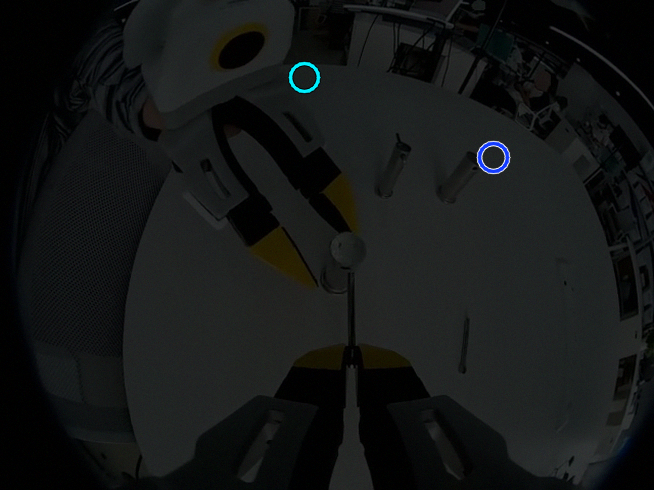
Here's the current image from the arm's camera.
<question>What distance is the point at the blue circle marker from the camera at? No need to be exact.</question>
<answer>About 28 cm.</answer>
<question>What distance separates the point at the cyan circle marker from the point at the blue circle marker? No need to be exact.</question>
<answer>About 37 cm.</answer>
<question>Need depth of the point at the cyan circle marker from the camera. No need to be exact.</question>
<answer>About 31 cm.</answer>
